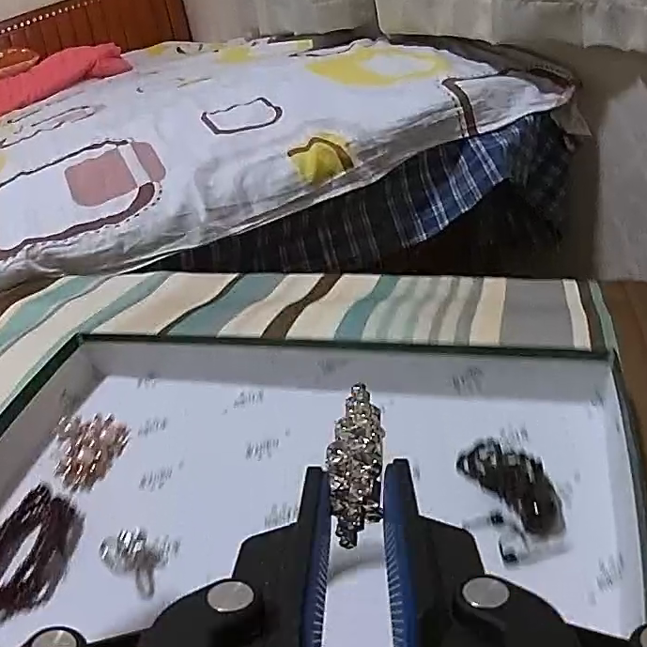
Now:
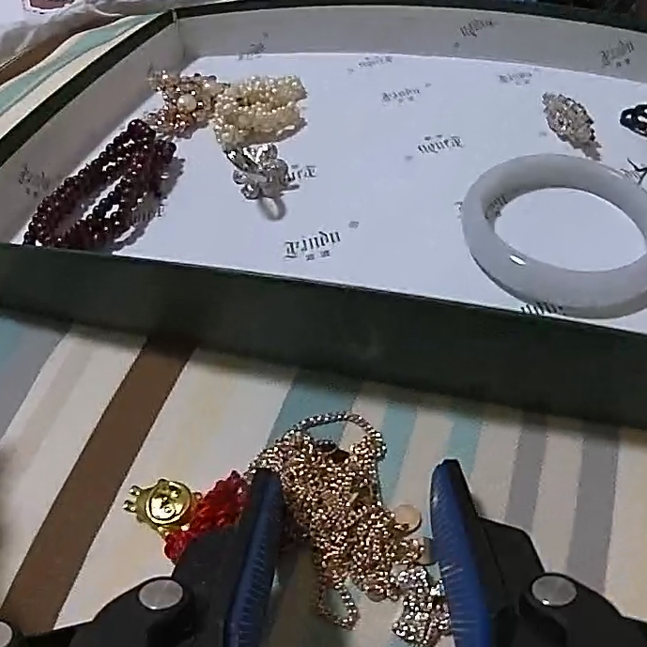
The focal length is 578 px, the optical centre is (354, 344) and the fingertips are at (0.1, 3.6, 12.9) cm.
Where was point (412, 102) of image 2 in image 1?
[270, 458]
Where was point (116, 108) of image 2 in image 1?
[35, 442]
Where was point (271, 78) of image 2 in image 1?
[158, 423]
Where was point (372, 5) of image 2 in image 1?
[243, 342]
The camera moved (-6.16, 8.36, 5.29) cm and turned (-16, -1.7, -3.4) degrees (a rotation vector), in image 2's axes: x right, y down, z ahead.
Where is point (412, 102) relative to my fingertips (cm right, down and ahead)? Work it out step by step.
In image 1: (270, 458)
Lens distortion: too large to triangulate
Depth by eye ≈ 24.4 cm
Right of the camera ≈ 2.6 cm
Down from the camera ≈ -10.9 cm
From the fingertips = (right, down, depth) - fingertips = (2.6, -10.9, 24.4) - (0.1, 3.6, 12.9) = (2.5, -14.5, 11.5) cm
Would the fingertips close on that exact spot? no
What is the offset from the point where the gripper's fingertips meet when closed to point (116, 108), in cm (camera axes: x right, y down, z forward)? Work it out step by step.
In image 1: (35, 442)
Lens distortion: too large to triangulate
Depth by eye ≈ 26.9 cm
Right of the camera ≈ -12.6 cm
Down from the camera ≈ -12.5 cm
From the fingertips = (right, down, depth) - fingertips = (-12.6, -12.5, 26.9) - (0.1, 3.6, 12.9) = (-12.7, -16.1, 14.0) cm
Would the fingertips close on that exact spot? no
